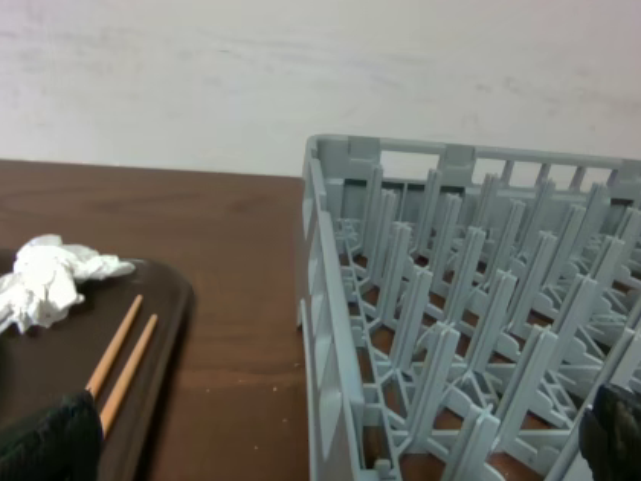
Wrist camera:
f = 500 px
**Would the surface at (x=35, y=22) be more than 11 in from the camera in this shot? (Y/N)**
Y

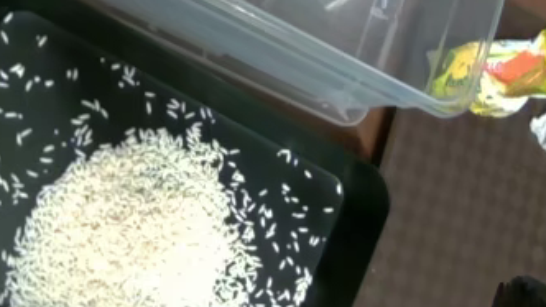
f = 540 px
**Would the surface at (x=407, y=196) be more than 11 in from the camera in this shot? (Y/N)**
Y

